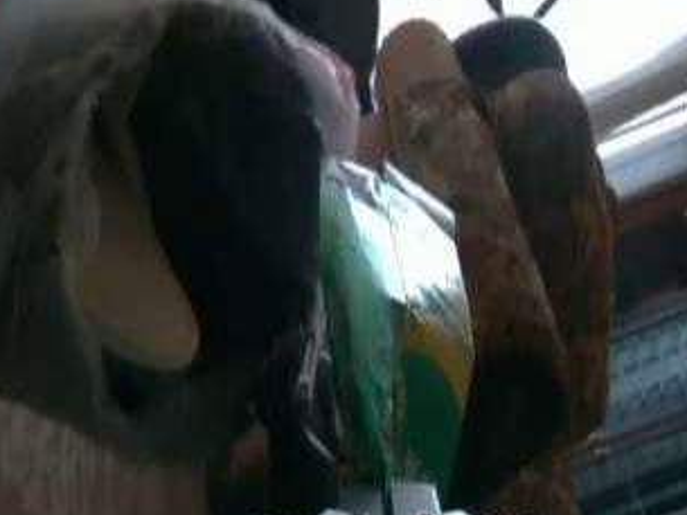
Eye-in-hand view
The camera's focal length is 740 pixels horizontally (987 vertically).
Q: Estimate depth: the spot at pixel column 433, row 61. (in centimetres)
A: 171.1 cm
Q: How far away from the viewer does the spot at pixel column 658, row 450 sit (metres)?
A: 3.367 m
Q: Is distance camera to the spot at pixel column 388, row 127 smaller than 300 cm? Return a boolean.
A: True
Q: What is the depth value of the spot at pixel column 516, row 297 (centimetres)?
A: 119.4 cm
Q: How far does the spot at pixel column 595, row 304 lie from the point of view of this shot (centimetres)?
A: 198.9 cm
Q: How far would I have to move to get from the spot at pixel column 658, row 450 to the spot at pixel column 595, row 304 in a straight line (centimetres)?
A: 168.0 cm
